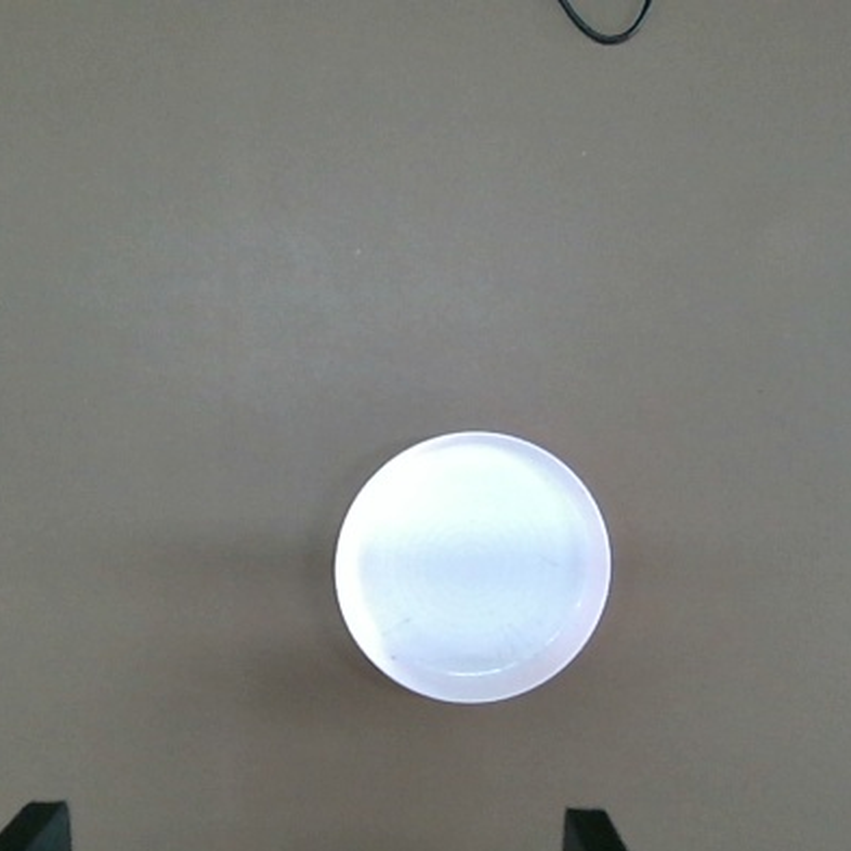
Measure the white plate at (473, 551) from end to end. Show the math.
Physical size ≈ 18.3 cm
Edge pixels: (376, 664), (569, 471)
Size in pixels = √((569 - 376)² + (664 - 471)²) = 273 px
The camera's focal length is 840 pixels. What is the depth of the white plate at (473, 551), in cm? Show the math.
Distance from the camera = focal length · physical size / size in pixels = 840 · 18.3 / 273 = 56.3 cm
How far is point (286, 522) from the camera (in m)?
0.57
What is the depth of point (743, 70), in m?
0.53
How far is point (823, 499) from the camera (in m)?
0.58
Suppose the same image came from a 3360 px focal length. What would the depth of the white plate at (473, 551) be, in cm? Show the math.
Distance from the camera = focal length · physical size / size in pixels = 3360 · 18.3 / 273 = 225.2 cm
